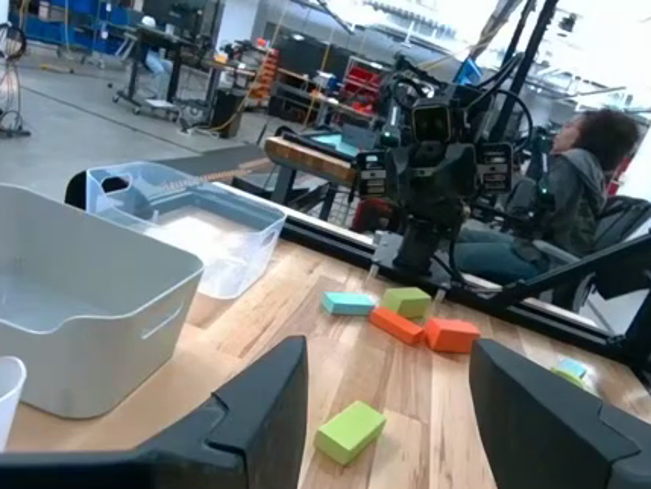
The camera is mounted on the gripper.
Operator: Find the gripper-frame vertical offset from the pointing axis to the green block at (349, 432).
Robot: Down by 17.1 cm
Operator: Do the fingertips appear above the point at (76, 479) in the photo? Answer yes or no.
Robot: Yes
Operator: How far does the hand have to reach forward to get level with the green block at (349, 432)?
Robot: 20.0 cm
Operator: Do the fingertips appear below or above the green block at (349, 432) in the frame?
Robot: Above
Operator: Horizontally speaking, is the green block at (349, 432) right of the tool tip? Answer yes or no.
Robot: No
